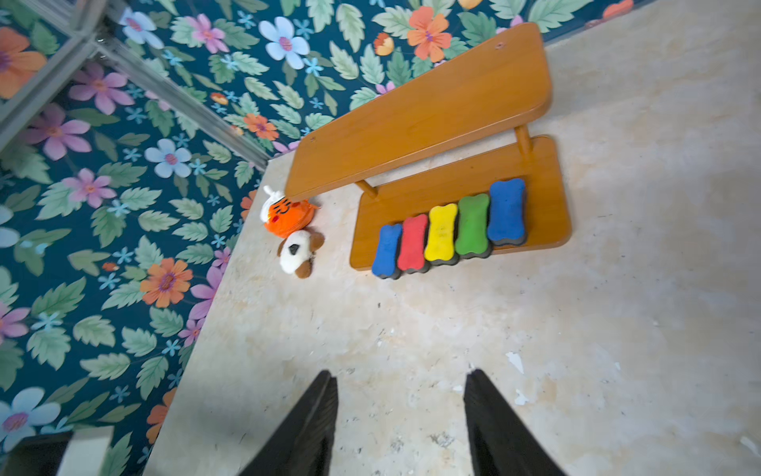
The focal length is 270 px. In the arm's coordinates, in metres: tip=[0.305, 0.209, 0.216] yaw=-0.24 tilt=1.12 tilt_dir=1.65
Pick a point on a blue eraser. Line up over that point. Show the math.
Blue eraser: at (505, 232)
Going straight down, the gripper lands at: (515, 401)
Error right in the image ≈ 0.030 m, ignoring height (the point only appears left of the landing spot because of the viewpoint)
Error up in the image ≈ 0.141 m
Image right, in the arm's axes = (cos(yaw), sin(yaw)) = (cos(-0.24), sin(-0.24)) = (0.971, -0.238)
Image up, in the arm's axes = (-sin(yaw), cos(yaw)) = (0.238, 0.971)
Move = error right × image right + error up × image up = 0.030 × (0.971, -0.238) + 0.141 × (0.238, 0.971) = (0.063, 0.130) m
New position = tip + move = (0.305, 0.209) + (0.063, 0.130) = (0.368, 0.339) m
Length of the move = √(0.063² + 0.130²) = 0.144 m
Lined up before moving (within 0.02 m)? 0.144 ≥ 0.02, so no
